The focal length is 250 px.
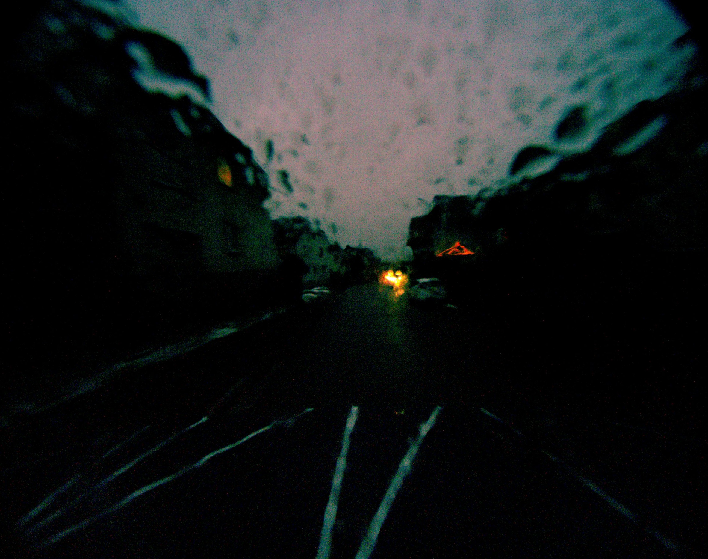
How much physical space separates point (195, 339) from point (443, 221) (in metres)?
33.0

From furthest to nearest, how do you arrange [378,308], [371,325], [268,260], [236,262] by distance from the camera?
[268,260]
[378,308]
[236,262]
[371,325]

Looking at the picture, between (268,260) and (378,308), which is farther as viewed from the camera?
(268,260)

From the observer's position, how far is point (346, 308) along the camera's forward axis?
14.3 meters

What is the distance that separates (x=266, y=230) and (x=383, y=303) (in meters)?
9.35

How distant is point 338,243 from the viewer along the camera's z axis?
63.2 metres

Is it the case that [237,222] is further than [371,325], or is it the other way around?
[237,222]

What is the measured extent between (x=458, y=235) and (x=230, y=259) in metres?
25.6

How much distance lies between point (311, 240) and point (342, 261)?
21575 millimetres

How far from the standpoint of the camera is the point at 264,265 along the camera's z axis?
16026mm

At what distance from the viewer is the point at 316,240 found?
1460 inches

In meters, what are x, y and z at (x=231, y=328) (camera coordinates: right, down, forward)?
(-4.03, 1.51, 8.09)

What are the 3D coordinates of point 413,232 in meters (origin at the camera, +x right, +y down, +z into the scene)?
(11.18, -9.53, 47.82)

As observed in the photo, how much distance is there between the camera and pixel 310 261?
35.5m

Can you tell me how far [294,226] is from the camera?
35372 millimetres

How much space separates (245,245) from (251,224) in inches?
63.9

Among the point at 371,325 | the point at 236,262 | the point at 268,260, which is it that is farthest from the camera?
the point at 268,260

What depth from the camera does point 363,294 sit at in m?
27.6

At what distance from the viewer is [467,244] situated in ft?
96.3

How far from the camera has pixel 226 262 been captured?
1106cm

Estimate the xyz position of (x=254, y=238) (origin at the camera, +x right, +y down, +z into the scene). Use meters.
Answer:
(-5.92, -2.58, 14.55)

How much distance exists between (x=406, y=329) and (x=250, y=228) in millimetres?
10462
